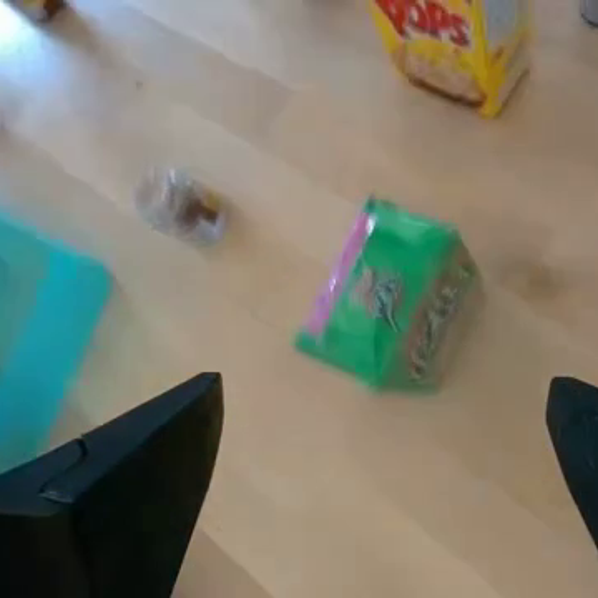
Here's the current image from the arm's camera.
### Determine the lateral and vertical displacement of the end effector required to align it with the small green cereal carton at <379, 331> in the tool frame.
Move 0.007 meters to the right and 0.025 meters down.

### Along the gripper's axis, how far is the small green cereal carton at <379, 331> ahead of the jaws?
Looks like 0.096 meters.

